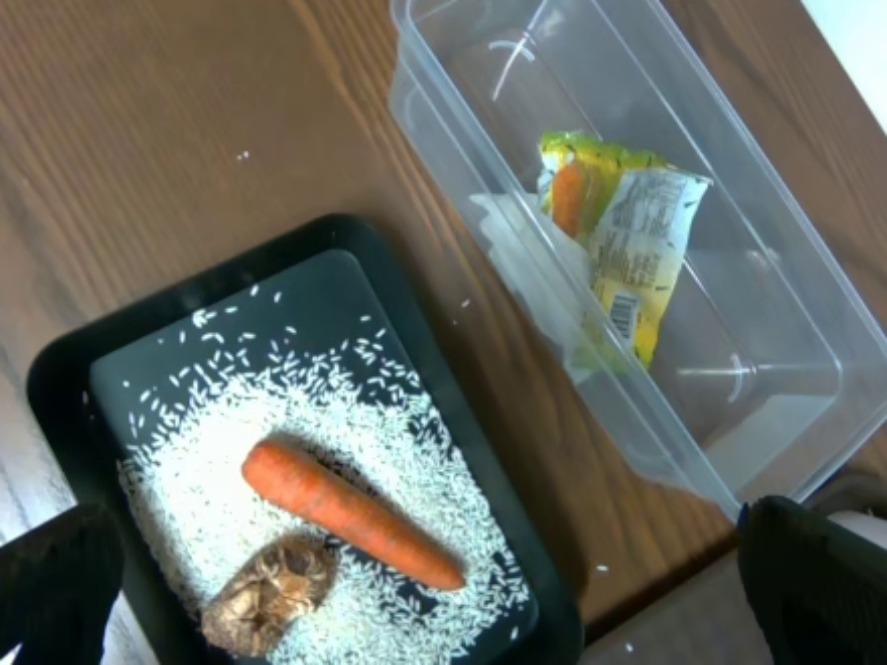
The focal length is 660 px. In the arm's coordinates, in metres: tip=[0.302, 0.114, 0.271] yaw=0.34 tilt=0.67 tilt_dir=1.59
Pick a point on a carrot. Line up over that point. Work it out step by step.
Carrot: at (287, 474)
Where the gripper would land: (305, 446)
Error right in the picture ≈ -0.010 m
Error up in the picture ≈ -0.012 m
Picture right, in the arm's axes = (cos(yaw), sin(yaw)) = (cos(0.34), sin(0.34)) = (0.943, 0.333)
Picture up, in the arm's axes = (-sin(yaw), cos(yaw)) = (-0.333, 0.943)
Move = error right × picture right + error up × picture up = -0.010 × (0.943, 0.333) + (-0.012) × (-0.333, 0.943) = (-0.005, -0.015) m
Target = tip + move = (0.302, 0.114) + (-0.005, -0.015) = (0.297, 0.099) m
Length of the move = √((-0.005)² + (-0.015)²) = 0.016 m
Lined up to begin with (within 0.02 m)? 0.016 < 0.02, so yes
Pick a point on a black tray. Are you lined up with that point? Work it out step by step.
Black tray: at (79, 426)
Where the gripper would land: (305, 446)
Error right in the picture ≈ -0.115 m
Error up in the picture ≈ 0.010 m
Picture right, in the arm's axes = (cos(yaw), sin(yaw)) = (cos(0.34), sin(0.34)) = (0.943, 0.333)
Picture up, in the arm's axes = (-sin(yaw), cos(yaw)) = (-0.333, 0.943)
Move = error right × picture right + error up × picture up = -0.115 × (0.943, 0.333) + 0.010 × (-0.333, 0.943) = (-0.112, -0.029) m
Target = tip + move = (0.302, 0.114) + (-0.112, -0.029) = (0.190, 0.085) m
Length of the move = √((-0.112)² + (-0.029)²) = 0.116 m
Lined up (within 0.02 m)? 0.116 ≥ 0.02, so no
